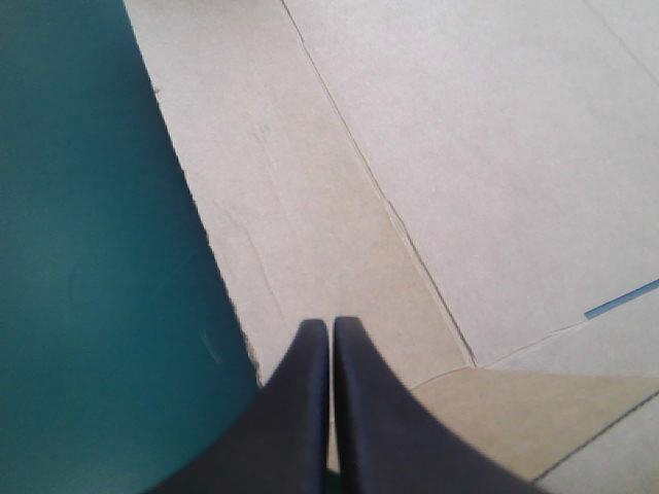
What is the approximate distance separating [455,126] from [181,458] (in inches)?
7.70

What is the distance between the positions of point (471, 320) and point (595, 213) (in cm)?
8.1

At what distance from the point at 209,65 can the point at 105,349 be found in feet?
0.497

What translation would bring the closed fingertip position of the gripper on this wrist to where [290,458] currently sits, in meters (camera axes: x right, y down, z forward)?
(-0.006, -0.001, -0.055)

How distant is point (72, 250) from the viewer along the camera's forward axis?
0.235m

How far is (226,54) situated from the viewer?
276 mm

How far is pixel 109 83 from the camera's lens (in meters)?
0.271

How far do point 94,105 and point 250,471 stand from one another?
24.9 cm

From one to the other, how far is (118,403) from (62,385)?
26 millimetres

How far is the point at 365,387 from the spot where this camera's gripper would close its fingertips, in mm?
35

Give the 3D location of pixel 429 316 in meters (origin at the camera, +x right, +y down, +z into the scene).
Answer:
(0.045, 0.041, 0.219)

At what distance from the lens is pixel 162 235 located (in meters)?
0.237

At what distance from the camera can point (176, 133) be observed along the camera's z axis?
0.254 m

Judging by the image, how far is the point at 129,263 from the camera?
0.762ft

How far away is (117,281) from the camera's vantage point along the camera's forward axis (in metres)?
0.229

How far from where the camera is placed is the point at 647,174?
0.247 meters

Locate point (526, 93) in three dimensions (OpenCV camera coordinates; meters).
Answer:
(0.104, -0.067, 0.266)

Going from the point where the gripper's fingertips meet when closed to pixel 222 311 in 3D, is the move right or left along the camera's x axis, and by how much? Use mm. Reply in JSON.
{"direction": "left", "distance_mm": 47}

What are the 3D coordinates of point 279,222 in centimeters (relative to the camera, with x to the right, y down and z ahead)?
(-2.1, 0.1, 23.6)

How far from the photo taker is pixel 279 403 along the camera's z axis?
0.265ft

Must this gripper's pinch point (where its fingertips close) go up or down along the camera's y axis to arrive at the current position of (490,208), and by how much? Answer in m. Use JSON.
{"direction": "up", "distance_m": 0.038}

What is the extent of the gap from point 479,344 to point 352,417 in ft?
0.501
